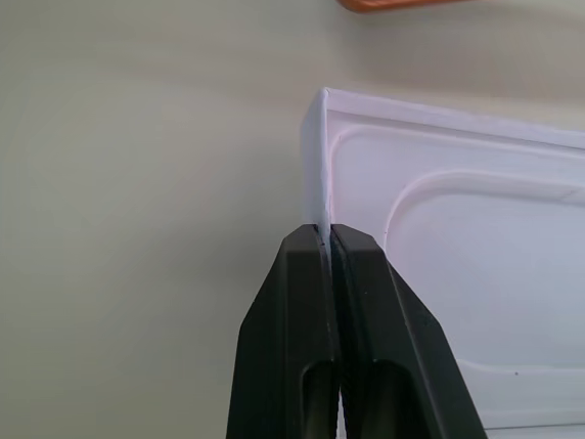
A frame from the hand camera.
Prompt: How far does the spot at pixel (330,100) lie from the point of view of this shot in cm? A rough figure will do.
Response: About 11 cm.

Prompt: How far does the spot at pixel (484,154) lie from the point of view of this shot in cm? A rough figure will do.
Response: About 13 cm.

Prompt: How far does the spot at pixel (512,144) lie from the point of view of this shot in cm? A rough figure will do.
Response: About 13 cm.

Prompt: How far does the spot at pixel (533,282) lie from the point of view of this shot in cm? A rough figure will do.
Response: About 12 cm.

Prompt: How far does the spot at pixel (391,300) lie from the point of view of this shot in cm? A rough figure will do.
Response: About 7 cm.

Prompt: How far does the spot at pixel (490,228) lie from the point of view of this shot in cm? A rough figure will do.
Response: About 12 cm.

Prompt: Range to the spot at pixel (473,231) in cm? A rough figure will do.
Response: About 12 cm.

